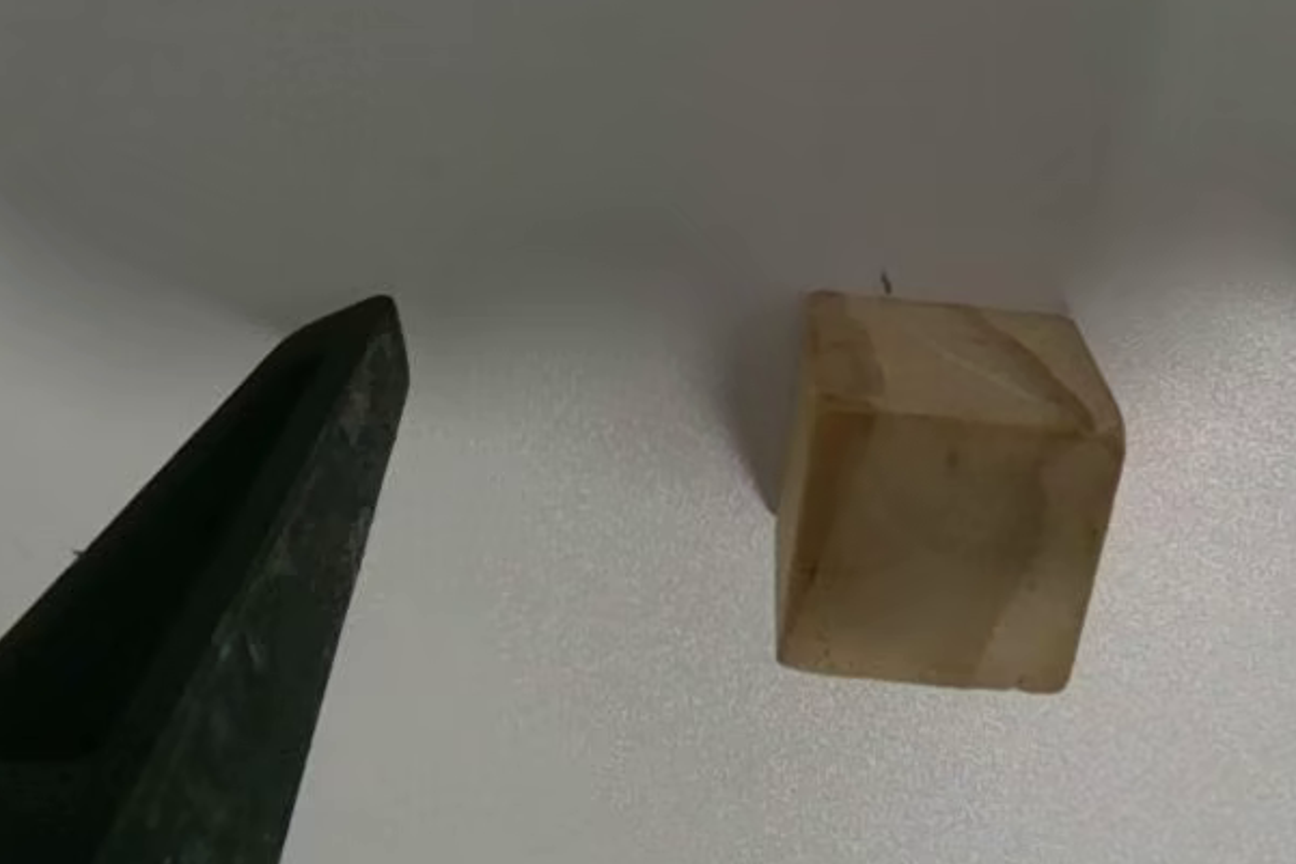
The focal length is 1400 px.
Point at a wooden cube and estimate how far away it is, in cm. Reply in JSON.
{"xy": [956, 447], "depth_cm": 10.8}
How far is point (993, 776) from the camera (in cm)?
15.3
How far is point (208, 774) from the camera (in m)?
0.08
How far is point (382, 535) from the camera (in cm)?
14.0
